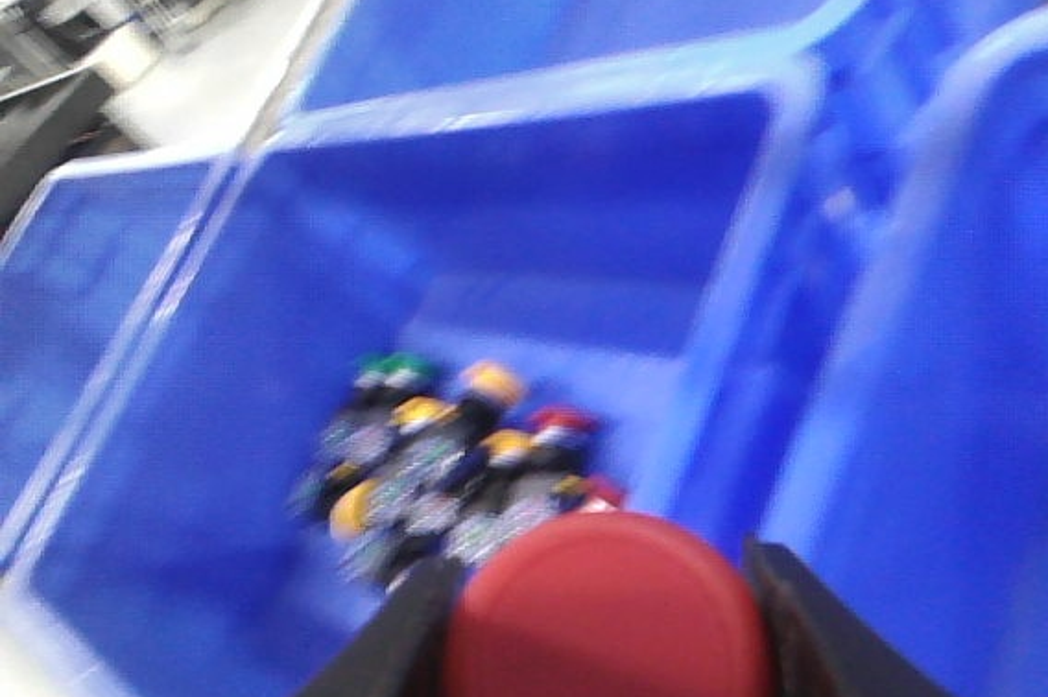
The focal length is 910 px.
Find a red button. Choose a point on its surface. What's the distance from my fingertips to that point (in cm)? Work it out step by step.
Where the fingertips would meet: pixel (608, 619), depth ≈ 11.7 cm
Red button: pixel (609, 662), depth ≈ 10.0 cm
Ahead = object depth − fingertip depth = 10.0 − 11.7 = -1.7 cm
Right of the fingertips ≈ 0.0 cm
Down from the fingertips ≈ 0.0 cm
Distance = √(ahead² + right² + down²) = √((-1.7)² + 0.0² + 0.0²) = 1.7 cm
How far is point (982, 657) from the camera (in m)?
0.332
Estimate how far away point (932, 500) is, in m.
0.287
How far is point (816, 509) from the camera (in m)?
0.246
